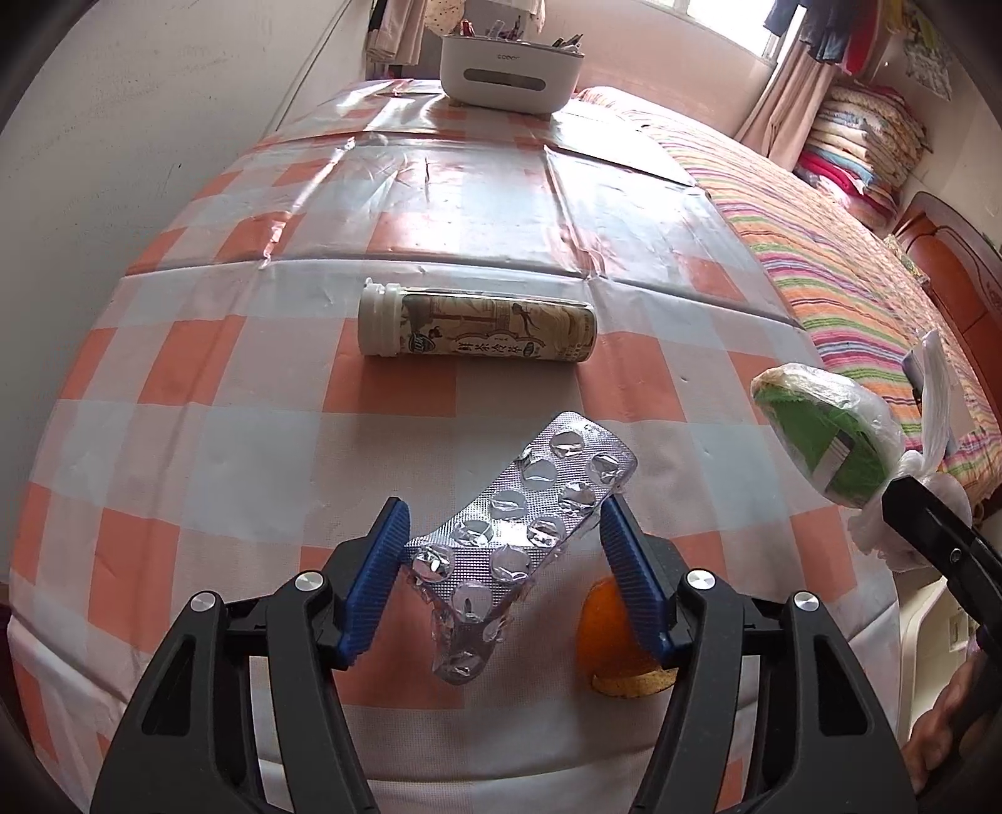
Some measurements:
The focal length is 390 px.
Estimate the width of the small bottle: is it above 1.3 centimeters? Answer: Yes.
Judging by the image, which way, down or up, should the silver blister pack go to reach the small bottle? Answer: up
